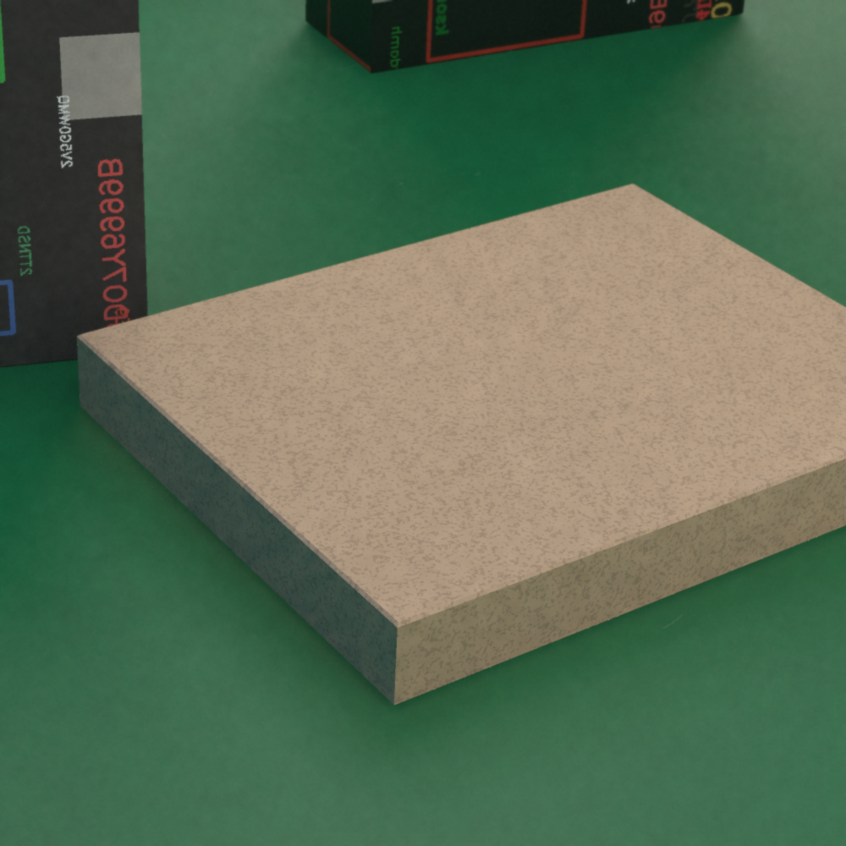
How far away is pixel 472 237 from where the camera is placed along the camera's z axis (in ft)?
2.191

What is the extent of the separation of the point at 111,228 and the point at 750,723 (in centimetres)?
23.5

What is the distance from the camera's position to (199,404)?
57.7 centimetres

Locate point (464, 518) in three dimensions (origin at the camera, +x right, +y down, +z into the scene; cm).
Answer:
(1.0, 2.3, 53.6)

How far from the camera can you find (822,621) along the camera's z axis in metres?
0.545

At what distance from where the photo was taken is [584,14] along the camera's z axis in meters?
0.871

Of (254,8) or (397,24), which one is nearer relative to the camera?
(397,24)

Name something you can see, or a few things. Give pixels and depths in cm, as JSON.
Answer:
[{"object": "box", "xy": [493, 428], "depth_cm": 57.2}]

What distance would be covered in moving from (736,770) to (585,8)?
1.462ft

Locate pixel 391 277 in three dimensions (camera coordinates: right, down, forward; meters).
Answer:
(-0.009, -0.043, 0.643)

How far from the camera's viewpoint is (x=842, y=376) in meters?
0.603

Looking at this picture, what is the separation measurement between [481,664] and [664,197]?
0.277 meters

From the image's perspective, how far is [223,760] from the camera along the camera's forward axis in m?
0.491

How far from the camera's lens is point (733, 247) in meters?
0.669

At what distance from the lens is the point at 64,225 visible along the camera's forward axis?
61.9 cm

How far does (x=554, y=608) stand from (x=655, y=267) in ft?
0.529

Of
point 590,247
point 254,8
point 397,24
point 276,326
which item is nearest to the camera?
point 276,326

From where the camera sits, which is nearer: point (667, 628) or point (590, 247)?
point (667, 628)
